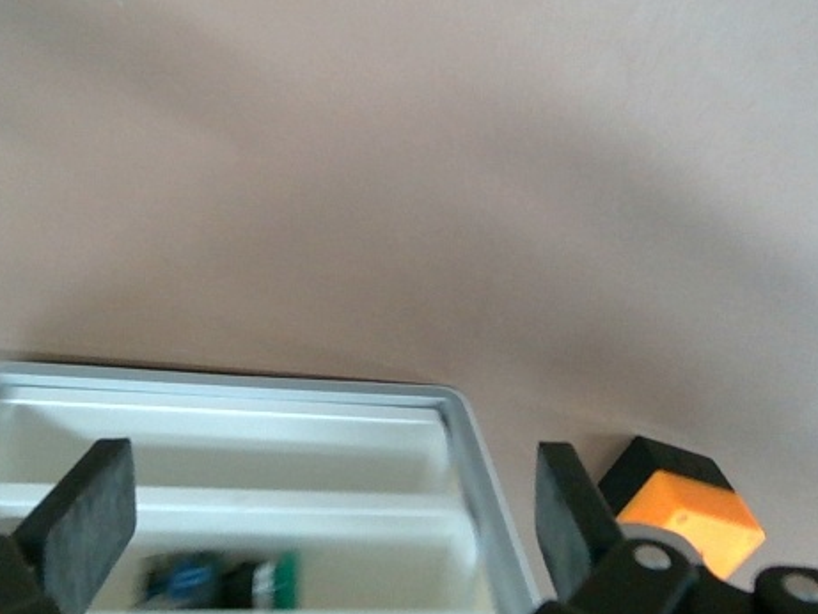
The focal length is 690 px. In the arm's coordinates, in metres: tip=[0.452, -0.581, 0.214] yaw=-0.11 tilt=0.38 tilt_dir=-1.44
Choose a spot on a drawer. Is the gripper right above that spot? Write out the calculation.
Drawer: pixel (213, 387)
Spot straight below the gripper: (316, 158)
Error right in the picture: about -0.068 m
Error up in the picture: about -0.136 m
Picture right, in the arm's axes = (cos(yaw), sin(yaw)) = (cos(-0.11), sin(-0.11)) = (0.994, -0.110)
Picture up, in the arm's axes = (-sin(yaw), cos(yaw)) = (0.110, 0.994)
Move = error right * picture right + error up * picture up = -0.068 * (0.994, -0.110) + (-0.136) * (0.110, 0.994) = (-0.083, -0.128) m
Goal = tip + move = (0.452, -0.581) + (-0.083, -0.128) = (0.369, -0.709) m
Length of the move = sqrt((-0.083)^2 + (-0.128)^2) = 0.153 m
Lined up (within 0.02 m)? 0.153 >= 0.02, so no
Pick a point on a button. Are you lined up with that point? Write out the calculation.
Button: pixel (231, 581)
Spot straight below the gripper: (316, 158)
Error right in the picture: about -0.057 m
Error up in the picture: about -0.188 m
Picture right, in the arm's axes = (cos(yaw), sin(yaw)) = (cos(-0.11), sin(-0.11)) = (0.994, -0.110)
Picture up, in the arm's axes = (-sin(yaw), cos(yaw)) = (0.110, 0.994)
Move = error right * picture right + error up * picture up = -0.057 * (0.994, -0.110) + (-0.188) * (0.110, 0.994) = (-0.077, -0.181) m
Goal = tip + move = (0.452, -0.581) + (-0.077, -0.181) = (0.375, -0.762) m
Length of the move = sqrt((-0.077)^2 + (-0.181)^2) = 0.197 m
Lined up (within 0.02 m)? 0.197 >= 0.02, so no
